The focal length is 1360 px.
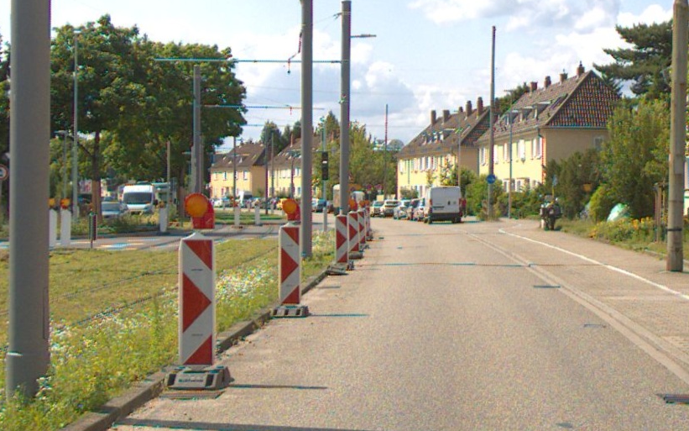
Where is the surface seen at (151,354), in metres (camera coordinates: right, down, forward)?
(-1.67, 1.16, 12.09)

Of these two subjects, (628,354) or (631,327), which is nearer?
(628,354)

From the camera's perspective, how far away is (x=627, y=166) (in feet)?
147

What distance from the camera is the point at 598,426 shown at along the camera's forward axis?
874 centimetres

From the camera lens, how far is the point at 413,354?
507 inches

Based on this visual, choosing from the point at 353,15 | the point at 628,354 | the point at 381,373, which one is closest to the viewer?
the point at 381,373

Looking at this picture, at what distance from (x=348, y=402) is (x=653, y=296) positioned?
429 inches

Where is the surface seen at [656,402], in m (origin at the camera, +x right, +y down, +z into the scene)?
(2.32, 1.33, 9.92)

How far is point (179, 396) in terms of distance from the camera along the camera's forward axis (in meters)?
10.8

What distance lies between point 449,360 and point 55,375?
3.99 meters

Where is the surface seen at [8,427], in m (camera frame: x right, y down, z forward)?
(-1.94, 1.17, 8.16)

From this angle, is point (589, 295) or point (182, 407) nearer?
point (182, 407)

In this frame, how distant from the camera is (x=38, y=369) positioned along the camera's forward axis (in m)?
9.82

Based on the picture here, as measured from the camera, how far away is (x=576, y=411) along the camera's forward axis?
31.0 ft

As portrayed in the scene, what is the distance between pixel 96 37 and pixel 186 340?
57562 mm

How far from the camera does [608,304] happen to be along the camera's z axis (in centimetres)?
1855

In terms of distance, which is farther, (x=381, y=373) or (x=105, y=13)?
(x=105, y=13)

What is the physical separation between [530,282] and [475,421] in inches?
595

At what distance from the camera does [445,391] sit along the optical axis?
10342 mm

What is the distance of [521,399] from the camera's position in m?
9.99

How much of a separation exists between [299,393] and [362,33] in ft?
168

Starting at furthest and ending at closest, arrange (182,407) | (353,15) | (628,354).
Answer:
1. (353,15)
2. (628,354)
3. (182,407)

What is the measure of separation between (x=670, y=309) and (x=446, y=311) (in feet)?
9.64
